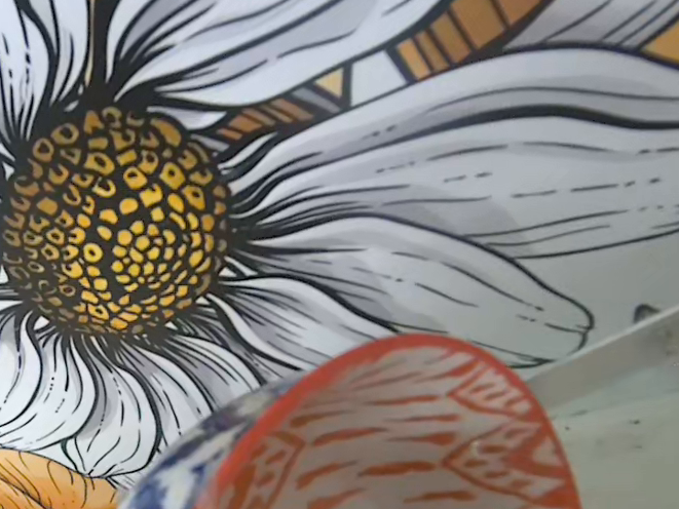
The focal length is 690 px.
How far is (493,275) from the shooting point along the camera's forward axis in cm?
24.1

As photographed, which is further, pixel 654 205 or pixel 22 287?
pixel 22 287

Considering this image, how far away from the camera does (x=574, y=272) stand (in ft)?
0.79

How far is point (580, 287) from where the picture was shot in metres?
0.24

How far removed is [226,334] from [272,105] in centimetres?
9.4

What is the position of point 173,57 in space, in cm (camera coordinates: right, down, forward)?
(-4.3, -4.7, 18.7)

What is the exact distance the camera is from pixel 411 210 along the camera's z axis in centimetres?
22.2

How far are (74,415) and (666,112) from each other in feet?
0.79

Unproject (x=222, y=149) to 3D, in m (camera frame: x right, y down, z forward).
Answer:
(-0.034, -0.027, 0.206)

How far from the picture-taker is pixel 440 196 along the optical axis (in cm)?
21.9

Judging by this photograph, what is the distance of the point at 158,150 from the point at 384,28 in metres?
0.07

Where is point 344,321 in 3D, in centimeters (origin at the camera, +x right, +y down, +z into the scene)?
(0.0, 2.3, 25.7)

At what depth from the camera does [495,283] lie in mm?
244

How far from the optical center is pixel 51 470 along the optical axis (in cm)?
36.0

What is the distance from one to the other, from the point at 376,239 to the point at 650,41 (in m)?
0.07

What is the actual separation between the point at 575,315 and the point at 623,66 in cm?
8.3

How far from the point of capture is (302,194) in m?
0.22

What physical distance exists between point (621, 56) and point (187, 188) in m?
0.10

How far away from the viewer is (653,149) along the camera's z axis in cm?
21.1
